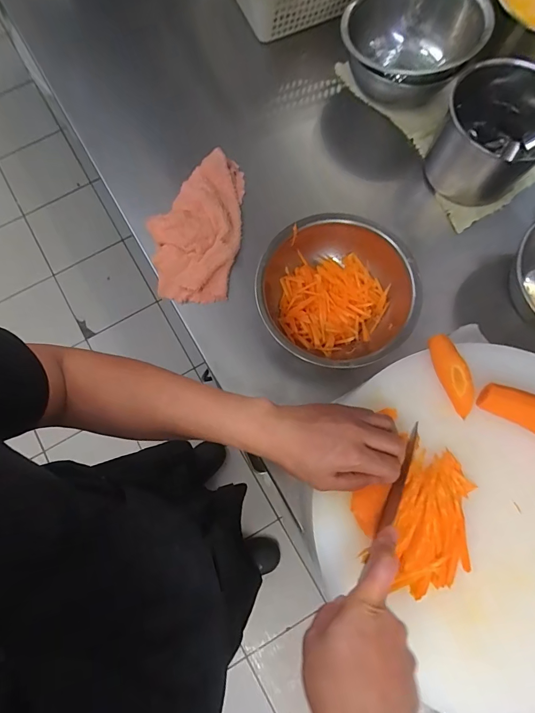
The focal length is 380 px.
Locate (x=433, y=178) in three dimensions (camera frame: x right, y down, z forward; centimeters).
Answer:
(26.2, -28.1, 62.3)

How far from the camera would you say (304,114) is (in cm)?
66.1

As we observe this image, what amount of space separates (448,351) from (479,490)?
150 mm

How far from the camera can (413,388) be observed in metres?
0.419

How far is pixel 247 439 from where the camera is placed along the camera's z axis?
1.165 ft

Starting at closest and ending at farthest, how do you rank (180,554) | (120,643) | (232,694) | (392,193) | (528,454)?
(120,643) → (180,554) → (528,454) → (392,193) → (232,694)

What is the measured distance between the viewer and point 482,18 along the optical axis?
0.565 m

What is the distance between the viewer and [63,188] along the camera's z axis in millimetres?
1660

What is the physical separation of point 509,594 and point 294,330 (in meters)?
0.369

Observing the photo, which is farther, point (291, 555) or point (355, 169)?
point (291, 555)

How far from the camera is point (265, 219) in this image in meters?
0.615

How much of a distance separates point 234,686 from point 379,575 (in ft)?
3.896

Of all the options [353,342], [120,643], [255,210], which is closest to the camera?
[120,643]

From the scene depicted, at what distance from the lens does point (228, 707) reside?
1075 mm

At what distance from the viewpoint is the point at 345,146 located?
2.251ft

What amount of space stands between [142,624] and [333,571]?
19.4cm

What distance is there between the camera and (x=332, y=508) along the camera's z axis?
0.388 m

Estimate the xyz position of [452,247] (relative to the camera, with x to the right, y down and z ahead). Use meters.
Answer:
(0.294, -0.172, 0.624)

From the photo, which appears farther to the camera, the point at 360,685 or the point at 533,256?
the point at 533,256

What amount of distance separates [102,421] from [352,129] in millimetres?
634

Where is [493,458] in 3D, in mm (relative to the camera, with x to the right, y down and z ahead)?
(239, 109, 408)

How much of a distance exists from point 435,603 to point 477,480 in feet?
0.434

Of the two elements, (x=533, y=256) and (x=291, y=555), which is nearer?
(x=533, y=256)
